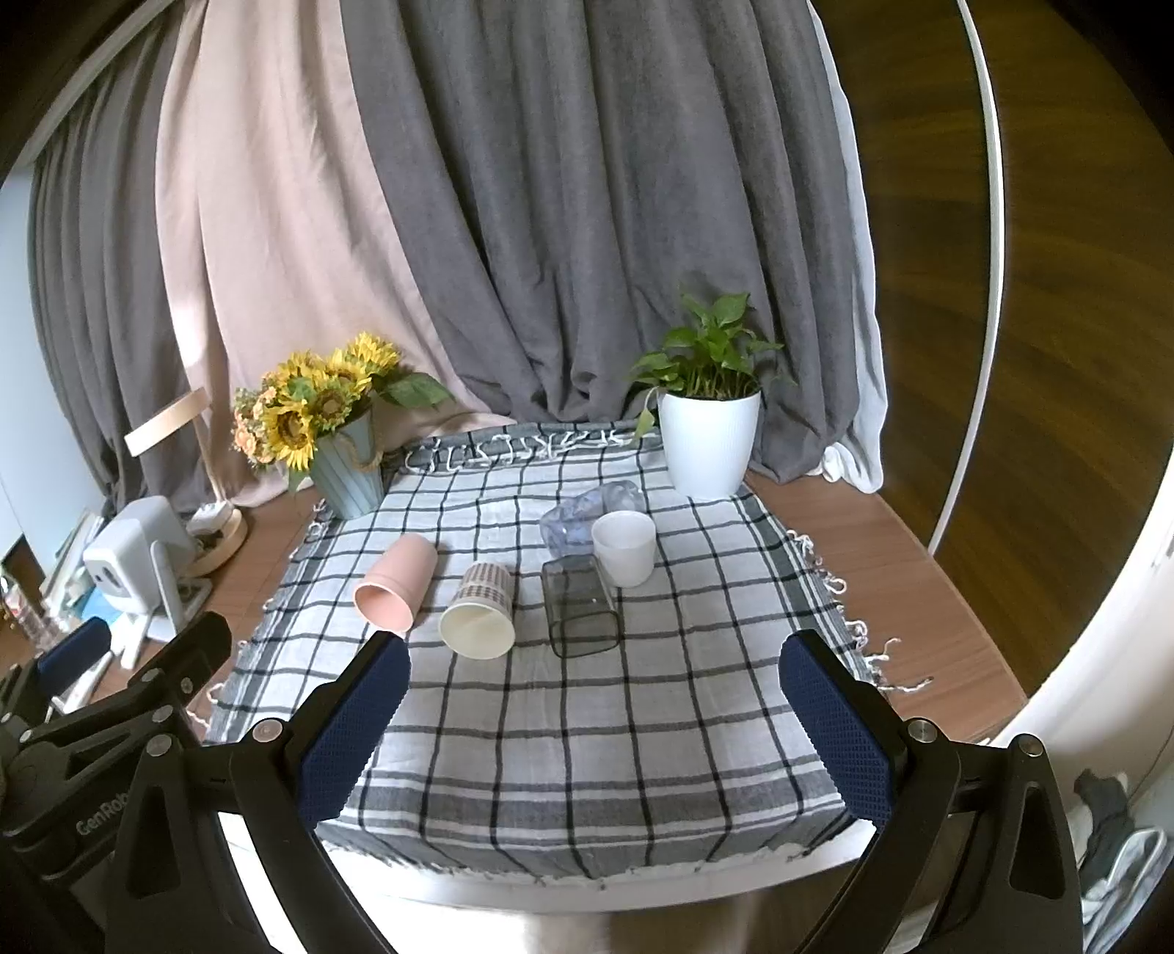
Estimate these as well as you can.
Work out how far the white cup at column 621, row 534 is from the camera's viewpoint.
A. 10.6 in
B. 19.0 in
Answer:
B
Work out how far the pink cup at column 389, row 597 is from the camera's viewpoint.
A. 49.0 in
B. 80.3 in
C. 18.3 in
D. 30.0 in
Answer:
C
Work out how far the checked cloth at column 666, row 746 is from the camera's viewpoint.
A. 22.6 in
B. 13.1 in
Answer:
B
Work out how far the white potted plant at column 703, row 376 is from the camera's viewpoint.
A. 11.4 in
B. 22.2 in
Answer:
B
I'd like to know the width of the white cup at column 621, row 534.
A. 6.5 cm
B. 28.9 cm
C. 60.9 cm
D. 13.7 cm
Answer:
A
